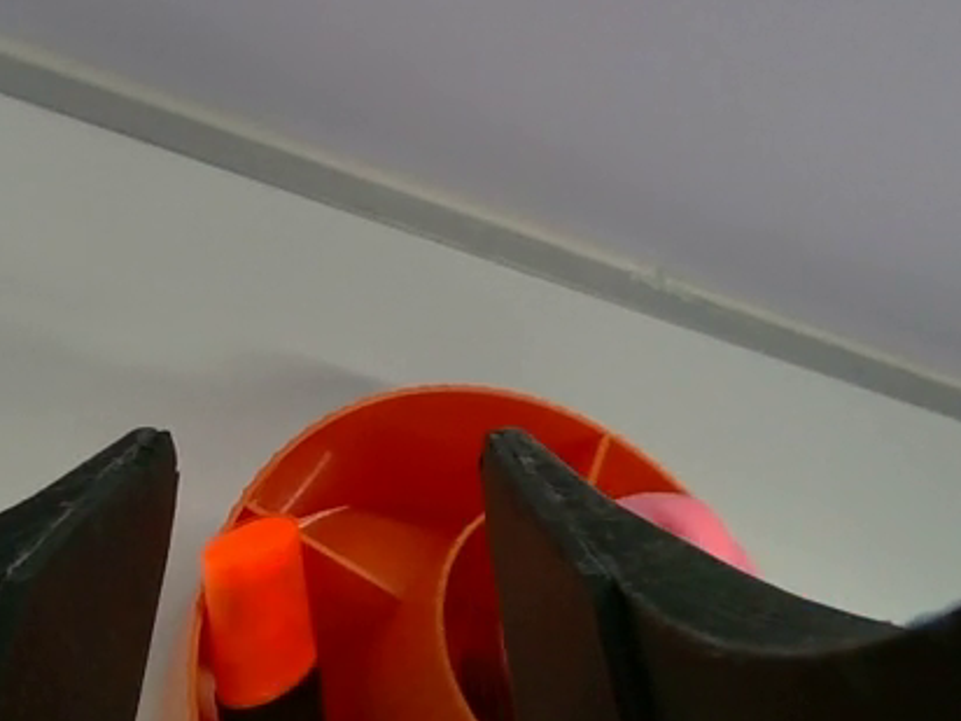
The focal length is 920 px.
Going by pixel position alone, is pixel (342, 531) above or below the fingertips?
below
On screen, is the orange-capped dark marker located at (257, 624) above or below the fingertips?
below
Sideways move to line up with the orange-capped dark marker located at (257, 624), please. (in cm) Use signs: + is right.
-1.5
